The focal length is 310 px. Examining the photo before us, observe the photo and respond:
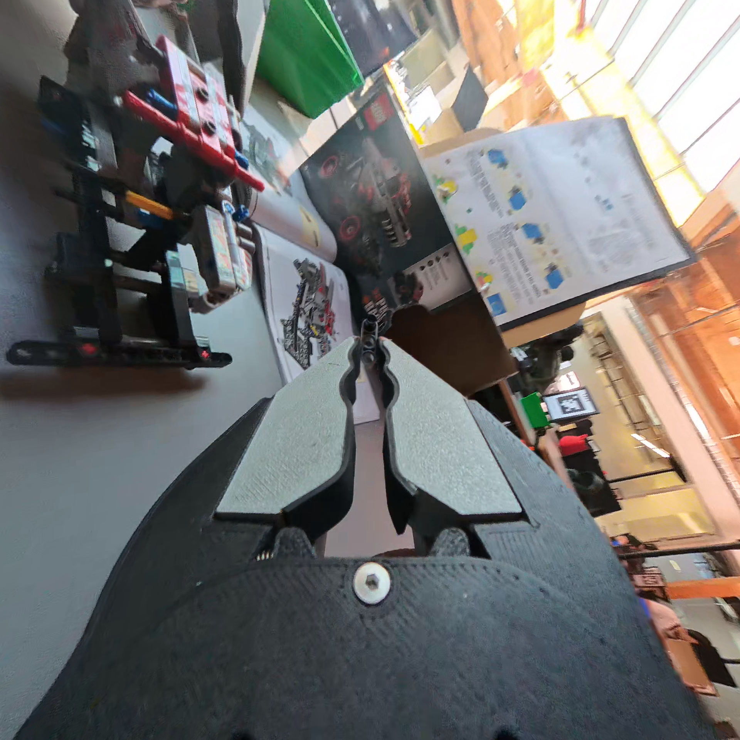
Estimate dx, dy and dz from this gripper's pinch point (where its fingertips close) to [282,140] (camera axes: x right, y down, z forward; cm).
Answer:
(-11.3, -28.3, 24.9)

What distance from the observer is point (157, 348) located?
5.91 inches

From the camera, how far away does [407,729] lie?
3.7cm

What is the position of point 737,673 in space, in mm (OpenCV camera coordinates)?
(4618, 3809, 3902)

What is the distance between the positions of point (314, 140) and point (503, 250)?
358mm

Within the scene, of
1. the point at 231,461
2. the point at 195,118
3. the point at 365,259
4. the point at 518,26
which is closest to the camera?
the point at 231,461

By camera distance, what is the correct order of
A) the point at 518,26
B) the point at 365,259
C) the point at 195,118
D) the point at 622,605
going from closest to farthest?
the point at 622,605, the point at 195,118, the point at 365,259, the point at 518,26

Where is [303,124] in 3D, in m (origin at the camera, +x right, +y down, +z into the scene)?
(-0.105, -0.391, 0.495)

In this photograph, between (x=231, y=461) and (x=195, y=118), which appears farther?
(x=195, y=118)

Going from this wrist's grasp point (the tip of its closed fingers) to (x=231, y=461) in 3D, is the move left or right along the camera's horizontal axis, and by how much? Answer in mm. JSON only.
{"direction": "left", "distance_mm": 33}

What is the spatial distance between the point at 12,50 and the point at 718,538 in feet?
25.159

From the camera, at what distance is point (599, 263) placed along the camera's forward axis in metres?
0.465

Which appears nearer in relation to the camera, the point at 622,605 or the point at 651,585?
the point at 622,605

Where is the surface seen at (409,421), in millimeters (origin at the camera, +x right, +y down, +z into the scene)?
(11, 14, 88)

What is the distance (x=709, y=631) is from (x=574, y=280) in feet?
22.329

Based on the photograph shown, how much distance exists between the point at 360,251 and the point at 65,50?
0.258m

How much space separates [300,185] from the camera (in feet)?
1.279

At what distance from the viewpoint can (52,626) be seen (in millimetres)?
102

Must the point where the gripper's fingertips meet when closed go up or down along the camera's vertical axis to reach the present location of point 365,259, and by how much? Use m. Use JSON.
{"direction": "up", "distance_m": 0.116}

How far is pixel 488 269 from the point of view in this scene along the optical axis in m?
0.456

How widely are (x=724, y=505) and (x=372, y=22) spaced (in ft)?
23.650

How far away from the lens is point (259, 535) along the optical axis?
0.198ft

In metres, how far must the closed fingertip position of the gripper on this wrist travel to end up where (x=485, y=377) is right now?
0.257

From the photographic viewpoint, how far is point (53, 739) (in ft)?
0.125

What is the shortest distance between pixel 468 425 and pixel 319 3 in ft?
2.404

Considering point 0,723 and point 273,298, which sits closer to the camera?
point 0,723

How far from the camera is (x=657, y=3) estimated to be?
13.764ft
